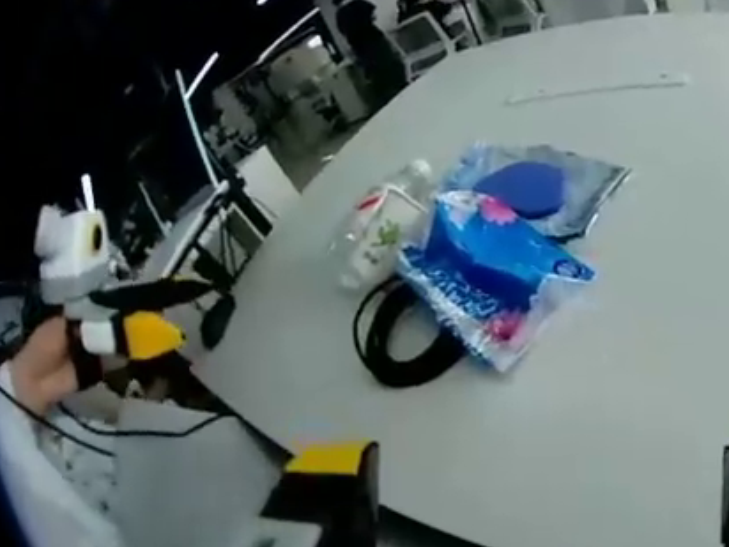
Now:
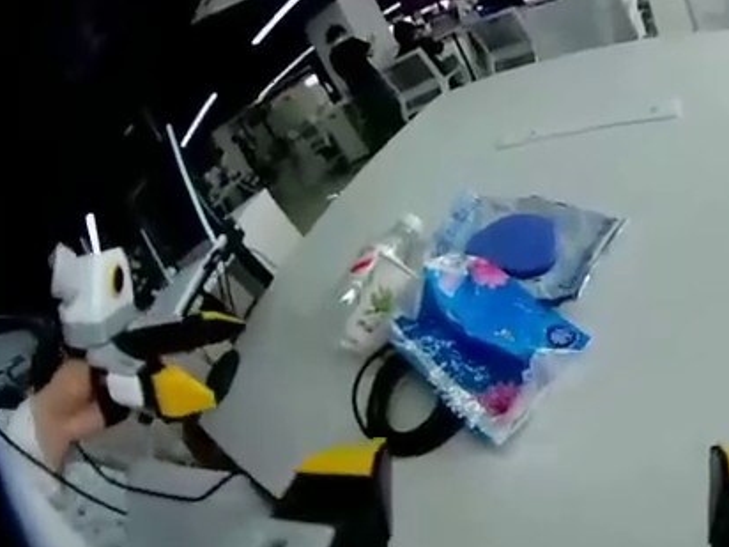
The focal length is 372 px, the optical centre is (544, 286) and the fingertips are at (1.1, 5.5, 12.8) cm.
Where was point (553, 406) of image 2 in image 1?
[557, 335]
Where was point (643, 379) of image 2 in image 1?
[646, 313]
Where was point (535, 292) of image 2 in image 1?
[542, 230]
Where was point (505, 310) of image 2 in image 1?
[513, 244]
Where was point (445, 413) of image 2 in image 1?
[448, 341]
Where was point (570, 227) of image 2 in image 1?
[578, 174]
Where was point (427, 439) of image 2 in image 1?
[428, 369]
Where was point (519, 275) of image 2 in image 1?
[527, 215]
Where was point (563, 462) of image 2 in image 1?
[567, 389]
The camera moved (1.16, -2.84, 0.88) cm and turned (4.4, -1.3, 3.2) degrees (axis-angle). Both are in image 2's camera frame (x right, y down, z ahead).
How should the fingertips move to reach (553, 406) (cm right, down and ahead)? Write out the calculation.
Same point in image 1: (557, 335)
Lens distortion: too large to triangulate
Estimated depth ~ 24.8 cm
Right of the camera ~ 0.6 cm
Down from the camera ~ 8.3 cm
From the fingertips = (right, down, depth) - fingertips = (0.6, 8.3, 24.8) - (1.1, 5.5, 12.8) = (-0.5, 2.8, 12.0) cm
Between the fingers? no
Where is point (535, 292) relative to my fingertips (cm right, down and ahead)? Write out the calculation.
Same point in image 1: (542, 230)
Lens distortion: small
With the camera's turn undone = (542, 230) rotated by (-4.4, 1.3, -3.2) degrees = (548, 259)
Disparity in y = 259 - 292 = -33 px
Pixels from centre = 259 - 286 = -27 px
Depth = (focal length * move down - pixels from centre * move ahead) / disparity = (372 * (-2.84) - (-27) * 0.88) / (-33) = (-1056.48 - (-23.76)) / (-33) = -1032.72 / (-33) = 31.3 cm
Right of the camera = (x - centre x) * depth / focal length = (535 - 544) * 31.3 / 372 = -0.8 cm
Down from the camera = (y - centre y) * depth / focal length = (292 - 286) * 31.3 / 372 = 0.5 cm
From the fingertips = (right, down, depth) - fingertips = (-0.8, 0.5, 31.3) - (1.1, 5.5, 12.8) = (-1.9, -5.0, 18.5) cm
Between the fingers? no
